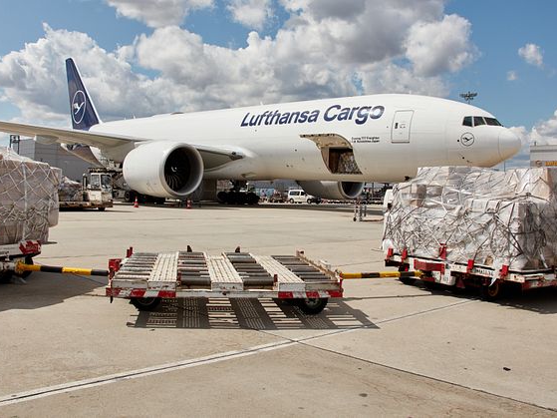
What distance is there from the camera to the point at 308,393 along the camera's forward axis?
12.8 ft

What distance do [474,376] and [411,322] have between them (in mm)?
1715

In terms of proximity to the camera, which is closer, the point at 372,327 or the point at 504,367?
the point at 504,367

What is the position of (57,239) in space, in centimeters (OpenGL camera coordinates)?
(-478, -67, -1215)

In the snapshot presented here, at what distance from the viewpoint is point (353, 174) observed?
22778 mm

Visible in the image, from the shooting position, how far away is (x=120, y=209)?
79.7 ft

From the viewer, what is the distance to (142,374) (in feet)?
13.7

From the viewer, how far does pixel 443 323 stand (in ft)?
19.9

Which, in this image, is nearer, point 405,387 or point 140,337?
point 405,387

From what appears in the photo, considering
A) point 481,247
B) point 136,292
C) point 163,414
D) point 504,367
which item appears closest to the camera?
point 163,414

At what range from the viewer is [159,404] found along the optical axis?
11.9 feet

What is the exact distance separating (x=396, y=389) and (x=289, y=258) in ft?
12.6

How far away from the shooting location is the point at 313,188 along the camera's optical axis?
32.2 metres

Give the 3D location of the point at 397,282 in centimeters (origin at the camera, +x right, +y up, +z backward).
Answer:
(182, -113, -864)

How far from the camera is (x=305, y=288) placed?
590cm

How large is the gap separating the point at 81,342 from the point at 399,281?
5.21m

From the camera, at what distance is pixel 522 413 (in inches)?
145

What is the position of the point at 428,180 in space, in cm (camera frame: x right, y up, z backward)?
(222, 43, -830)

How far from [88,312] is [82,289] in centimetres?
141

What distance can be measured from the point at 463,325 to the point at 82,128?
1391 inches

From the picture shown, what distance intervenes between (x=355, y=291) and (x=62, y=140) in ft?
77.8

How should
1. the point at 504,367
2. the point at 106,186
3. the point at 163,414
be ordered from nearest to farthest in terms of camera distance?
the point at 163,414 → the point at 504,367 → the point at 106,186
